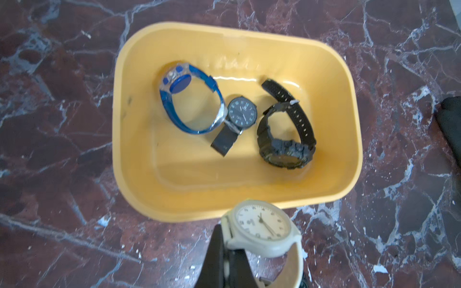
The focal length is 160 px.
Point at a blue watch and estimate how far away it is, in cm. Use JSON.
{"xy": [176, 79], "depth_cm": 17.5}
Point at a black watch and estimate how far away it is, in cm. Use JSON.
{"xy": [290, 154], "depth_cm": 17.8}
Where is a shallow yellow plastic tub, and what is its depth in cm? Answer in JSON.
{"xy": [178, 182], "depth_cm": 19.0}
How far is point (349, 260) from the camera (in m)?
0.235
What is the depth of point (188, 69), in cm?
17.6
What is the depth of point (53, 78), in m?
0.179
